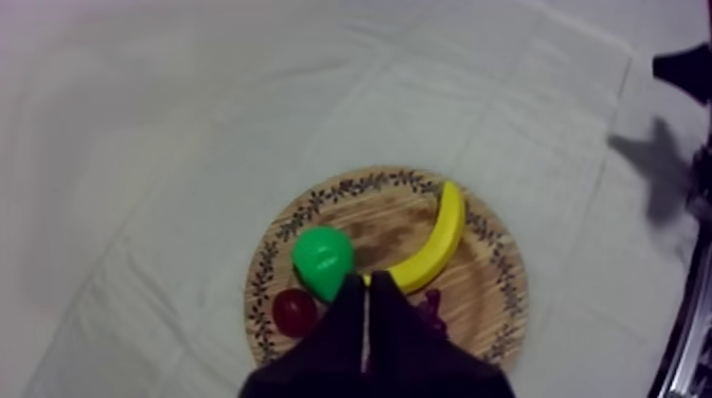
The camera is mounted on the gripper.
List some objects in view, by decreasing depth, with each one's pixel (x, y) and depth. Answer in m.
1. round wooden plate: [388, 213]; 0.498 m
2. yellow banana: [414, 272]; 0.429 m
3. red toy apple: [295, 314]; 0.425 m

